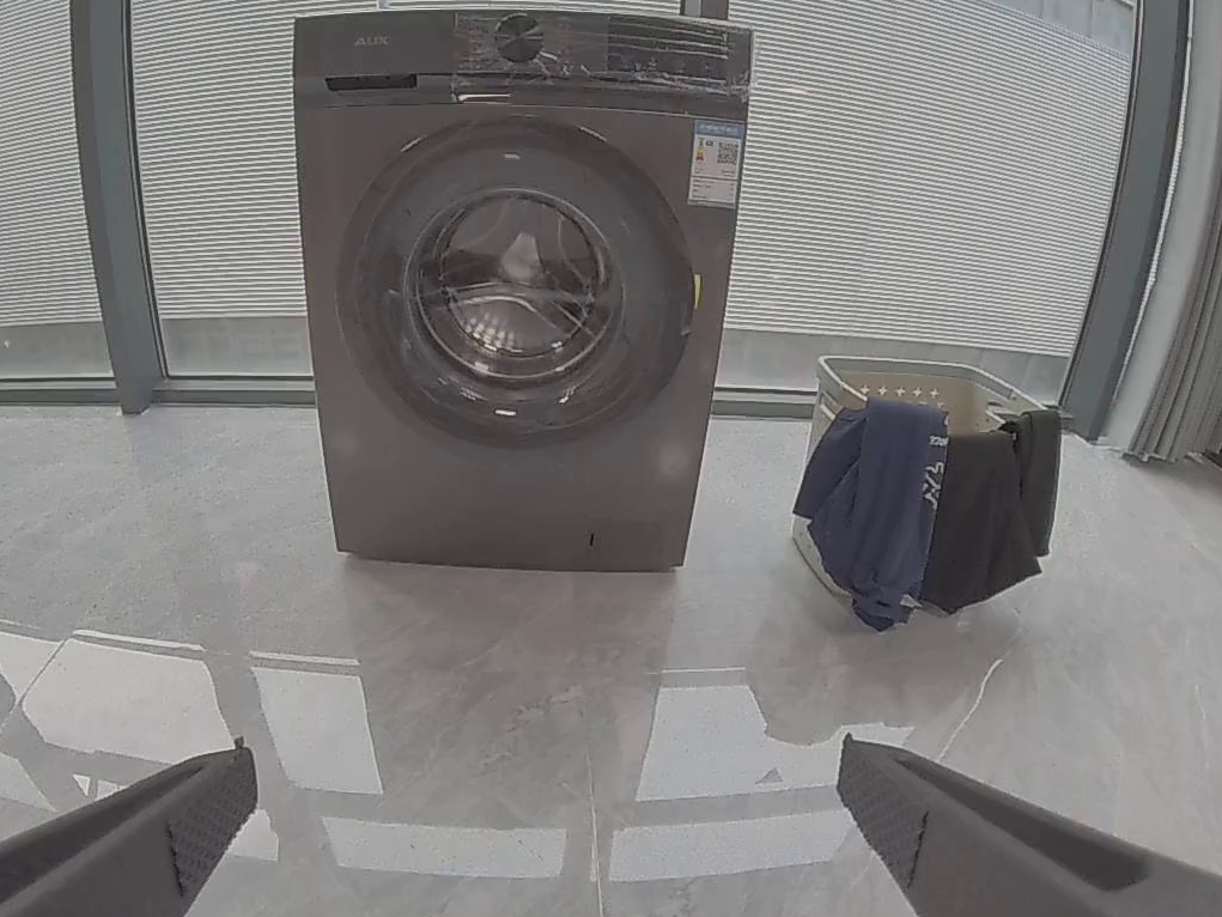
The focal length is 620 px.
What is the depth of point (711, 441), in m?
1.527
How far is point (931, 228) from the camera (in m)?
1.527
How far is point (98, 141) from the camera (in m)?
1.267
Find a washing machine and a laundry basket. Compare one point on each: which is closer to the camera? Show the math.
Washing machine: pixel (515, 186), depth ~ 76.5 cm
Laundry basket: pixel (978, 402), depth ~ 102.8 cm
Compare the depths: 76.5 < 102.8
Answer: washing machine
